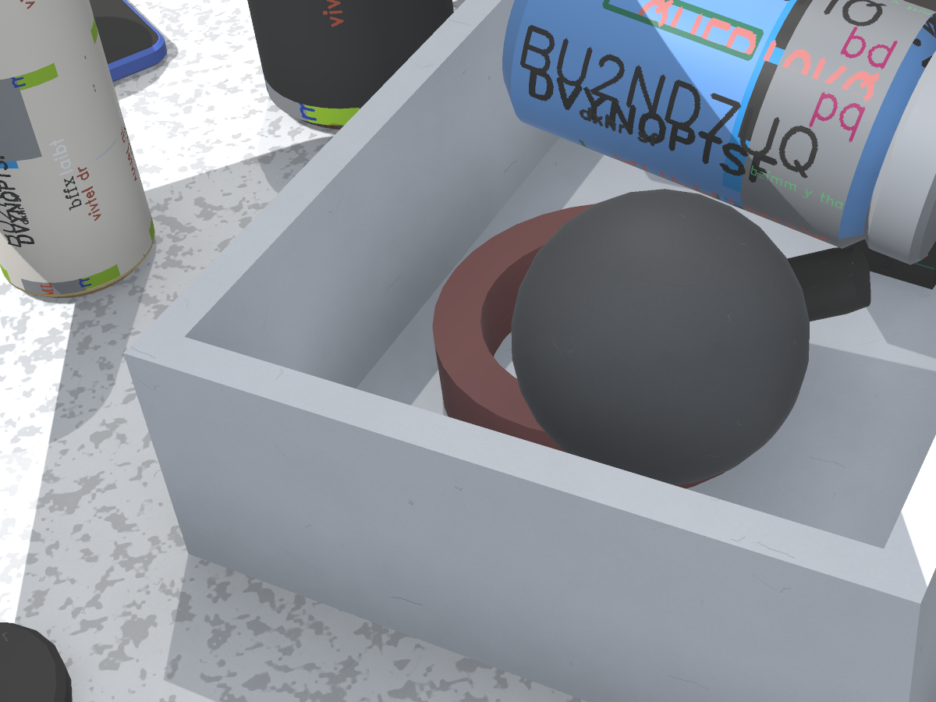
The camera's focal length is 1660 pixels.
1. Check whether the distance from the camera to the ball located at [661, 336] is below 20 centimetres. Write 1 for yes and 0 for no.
0
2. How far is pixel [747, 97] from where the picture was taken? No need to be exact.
roughly 41 centimetres
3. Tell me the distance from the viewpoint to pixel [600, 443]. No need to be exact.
roughly 39 centimetres
